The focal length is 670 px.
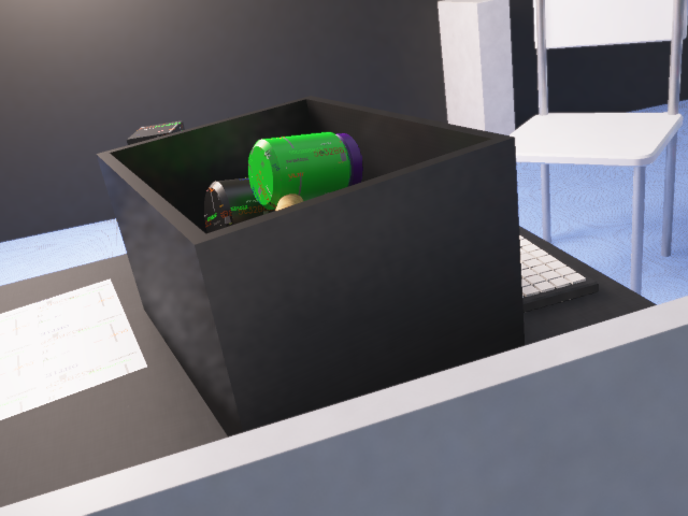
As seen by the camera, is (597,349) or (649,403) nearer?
(597,349)

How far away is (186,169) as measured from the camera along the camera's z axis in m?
0.855

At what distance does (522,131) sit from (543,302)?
1460 millimetres

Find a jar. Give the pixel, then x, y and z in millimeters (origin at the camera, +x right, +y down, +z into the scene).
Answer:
(303,167), at (-40, -90, 663)

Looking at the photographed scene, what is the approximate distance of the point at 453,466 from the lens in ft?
0.996

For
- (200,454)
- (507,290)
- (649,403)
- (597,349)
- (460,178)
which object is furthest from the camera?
(507,290)

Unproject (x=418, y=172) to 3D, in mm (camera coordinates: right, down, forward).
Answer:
(61, -71, 558)

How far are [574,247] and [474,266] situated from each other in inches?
73.51

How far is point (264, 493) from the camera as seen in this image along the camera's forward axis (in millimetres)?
278

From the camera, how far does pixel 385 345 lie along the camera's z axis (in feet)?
1.958

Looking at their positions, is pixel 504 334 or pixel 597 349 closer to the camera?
pixel 597 349

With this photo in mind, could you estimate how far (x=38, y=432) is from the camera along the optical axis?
673 mm

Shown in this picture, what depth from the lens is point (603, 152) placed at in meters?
1.817

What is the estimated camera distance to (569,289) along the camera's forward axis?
757mm

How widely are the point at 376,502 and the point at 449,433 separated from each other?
0.045 m

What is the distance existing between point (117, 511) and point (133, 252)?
1.870ft

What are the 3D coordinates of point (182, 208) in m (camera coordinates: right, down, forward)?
(-0.212, -0.066, 0.868)

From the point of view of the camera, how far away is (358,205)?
0.539 metres
